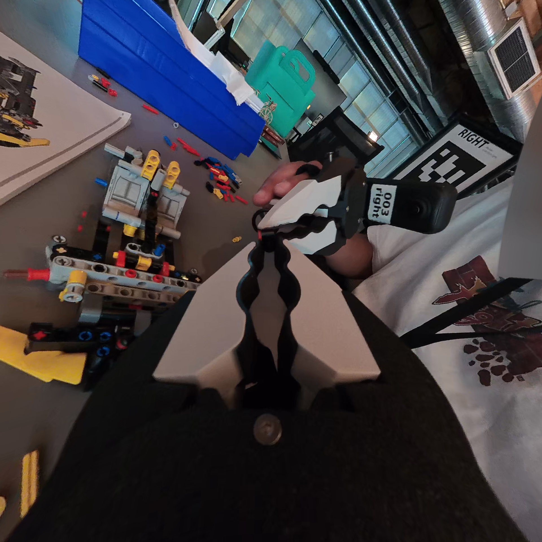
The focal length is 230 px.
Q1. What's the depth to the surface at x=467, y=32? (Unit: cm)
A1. About 260.4 cm from the camera.

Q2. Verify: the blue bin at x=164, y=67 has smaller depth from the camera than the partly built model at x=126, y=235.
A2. no

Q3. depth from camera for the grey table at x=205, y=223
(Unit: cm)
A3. It's roughly 27.9 cm from the lens.

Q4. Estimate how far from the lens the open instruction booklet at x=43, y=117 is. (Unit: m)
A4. 0.207 m, roughly.

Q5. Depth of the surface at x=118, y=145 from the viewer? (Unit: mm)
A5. Its depth is about 260 mm.

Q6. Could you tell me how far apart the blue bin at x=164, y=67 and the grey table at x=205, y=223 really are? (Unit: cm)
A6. Somewhere around 27.2 cm.

